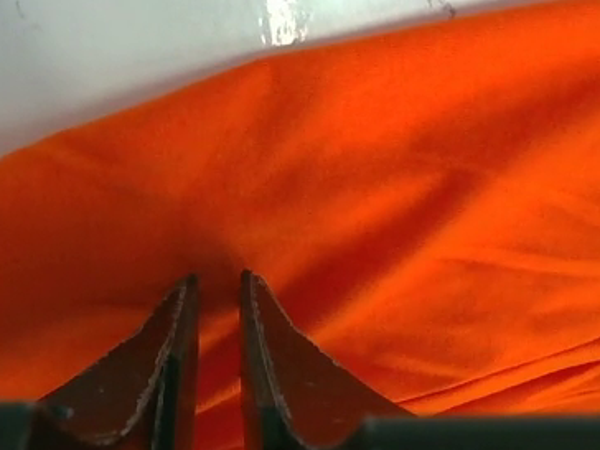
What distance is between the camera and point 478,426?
0.115 ft

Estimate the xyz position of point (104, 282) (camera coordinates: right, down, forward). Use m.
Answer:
(-0.042, 0.013, 0.137)

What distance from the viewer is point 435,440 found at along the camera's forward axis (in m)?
0.034

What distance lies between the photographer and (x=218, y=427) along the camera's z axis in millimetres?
163

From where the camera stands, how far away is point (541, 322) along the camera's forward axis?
18.8 cm

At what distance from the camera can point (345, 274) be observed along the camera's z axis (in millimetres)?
158

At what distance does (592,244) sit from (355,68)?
90mm

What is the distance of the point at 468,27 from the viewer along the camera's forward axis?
0.471 feet

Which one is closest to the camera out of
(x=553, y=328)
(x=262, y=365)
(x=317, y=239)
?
(x=262, y=365)

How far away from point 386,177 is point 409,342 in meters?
0.048

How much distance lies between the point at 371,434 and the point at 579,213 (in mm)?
157

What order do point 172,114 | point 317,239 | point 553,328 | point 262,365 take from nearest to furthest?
point 262,365 → point 172,114 → point 317,239 → point 553,328

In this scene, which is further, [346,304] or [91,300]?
[346,304]

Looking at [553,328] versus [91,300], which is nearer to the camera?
[91,300]

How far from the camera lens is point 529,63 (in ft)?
0.500

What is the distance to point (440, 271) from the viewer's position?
0.557 feet

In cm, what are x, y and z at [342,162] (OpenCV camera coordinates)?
(0.9, -1.4, 14.6)

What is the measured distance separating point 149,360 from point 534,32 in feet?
0.367

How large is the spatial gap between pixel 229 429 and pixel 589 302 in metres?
0.107

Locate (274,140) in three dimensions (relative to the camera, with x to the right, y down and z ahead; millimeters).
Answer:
(-6, -18, 136)

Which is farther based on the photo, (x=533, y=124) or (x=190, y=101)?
(x=533, y=124)

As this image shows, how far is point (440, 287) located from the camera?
172 millimetres
